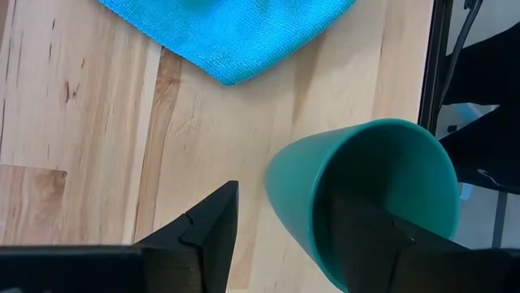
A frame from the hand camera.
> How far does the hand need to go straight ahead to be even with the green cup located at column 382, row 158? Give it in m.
In the gripper's forward direction, the gap from the tips to the green cup located at column 382, row 158 measures 0.033m.
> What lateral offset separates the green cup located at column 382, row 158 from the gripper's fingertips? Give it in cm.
Relative to the jaws, the side-to-side position of the green cup located at column 382, row 158 is 5.4cm right.
